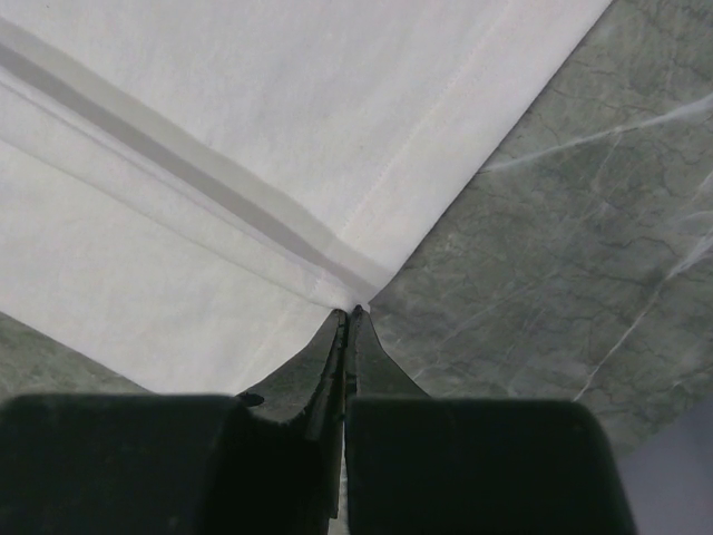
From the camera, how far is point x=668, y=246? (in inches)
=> Maybe 6.2 inches.
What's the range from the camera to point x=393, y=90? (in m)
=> Somewhere near 0.139 metres.
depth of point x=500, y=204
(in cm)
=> Depth: 15.4 centimetres.
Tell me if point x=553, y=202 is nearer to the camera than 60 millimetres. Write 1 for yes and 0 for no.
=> 0
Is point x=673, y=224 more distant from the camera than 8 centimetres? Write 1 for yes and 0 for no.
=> 1
